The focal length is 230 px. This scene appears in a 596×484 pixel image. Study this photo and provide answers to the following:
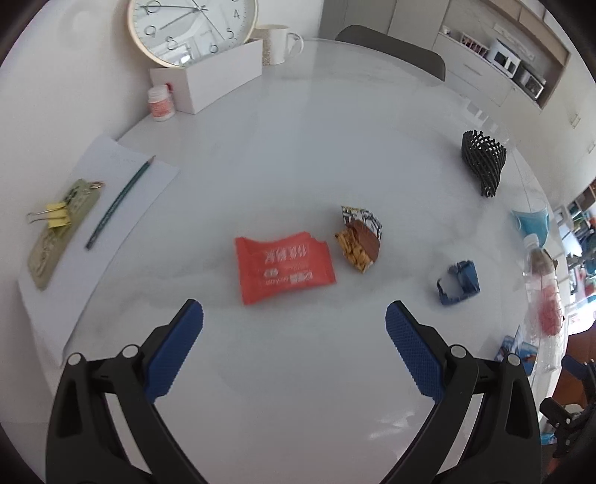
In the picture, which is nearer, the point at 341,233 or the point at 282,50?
the point at 341,233

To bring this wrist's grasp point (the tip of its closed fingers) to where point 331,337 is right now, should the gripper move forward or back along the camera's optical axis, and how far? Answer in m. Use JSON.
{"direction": "forward", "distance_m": 0.051}

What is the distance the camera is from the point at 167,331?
76 mm

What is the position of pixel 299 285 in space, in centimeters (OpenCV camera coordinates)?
(0.5, 3.4, 18.8)

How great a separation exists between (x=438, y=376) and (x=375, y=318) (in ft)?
0.46

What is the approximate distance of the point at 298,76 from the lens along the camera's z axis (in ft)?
1.27

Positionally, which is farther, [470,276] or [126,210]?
[126,210]

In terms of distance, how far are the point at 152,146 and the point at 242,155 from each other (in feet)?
0.47

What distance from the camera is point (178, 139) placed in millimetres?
271

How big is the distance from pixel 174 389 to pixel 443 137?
21.98 inches

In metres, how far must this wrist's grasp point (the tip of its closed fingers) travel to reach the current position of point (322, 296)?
0.07

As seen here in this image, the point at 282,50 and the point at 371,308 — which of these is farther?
the point at 282,50

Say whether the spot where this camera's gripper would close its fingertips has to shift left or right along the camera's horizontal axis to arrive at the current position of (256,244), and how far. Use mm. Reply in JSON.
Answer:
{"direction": "left", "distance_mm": 31}

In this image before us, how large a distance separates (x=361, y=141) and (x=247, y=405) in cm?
34.5

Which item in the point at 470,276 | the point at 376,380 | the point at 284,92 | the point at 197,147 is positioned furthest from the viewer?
the point at 284,92

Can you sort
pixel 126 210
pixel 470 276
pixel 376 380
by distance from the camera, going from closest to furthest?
1. pixel 376 380
2. pixel 470 276
3. pixel 126 210

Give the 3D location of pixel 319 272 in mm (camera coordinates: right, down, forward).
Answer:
(22, 24, 197)

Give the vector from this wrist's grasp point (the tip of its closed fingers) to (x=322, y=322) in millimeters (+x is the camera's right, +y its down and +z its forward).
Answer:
(25, 32, 55)

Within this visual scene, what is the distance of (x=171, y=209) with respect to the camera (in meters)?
0.22

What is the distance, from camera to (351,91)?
376 mm

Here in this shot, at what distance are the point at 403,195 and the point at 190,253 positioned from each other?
0.830 ft

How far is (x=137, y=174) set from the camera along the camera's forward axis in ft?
0.77

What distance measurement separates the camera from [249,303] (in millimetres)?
180

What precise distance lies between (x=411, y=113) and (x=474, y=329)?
41.2 centimetres

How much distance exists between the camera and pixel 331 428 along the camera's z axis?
144 millimetres

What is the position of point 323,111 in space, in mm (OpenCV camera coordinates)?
(48, -216, 326)

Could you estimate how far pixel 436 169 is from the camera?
0.30 m
